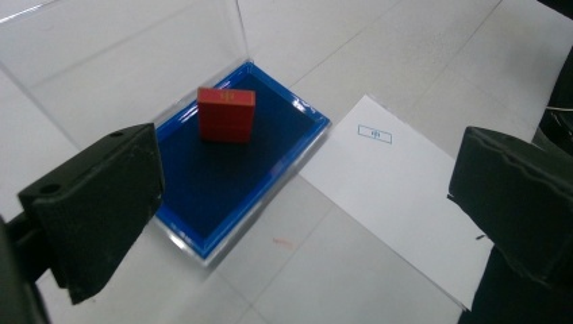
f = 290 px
**With respect to the picture, does the small red block seen at <225, 114> head down or up to reach the shallow blue tray seen at <204, 196>?
(A) down (B) up**
A

**width of the small red block seen at <225, 114> less than 6.8 cm?
(A) Yes (B) No**
A

